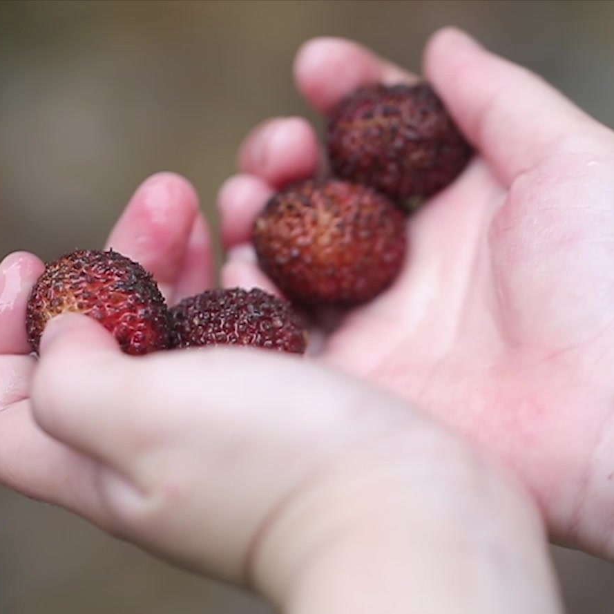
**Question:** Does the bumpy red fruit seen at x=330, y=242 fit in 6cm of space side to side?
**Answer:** yes

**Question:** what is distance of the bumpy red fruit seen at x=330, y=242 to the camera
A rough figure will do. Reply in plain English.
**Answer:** Around 22cm.

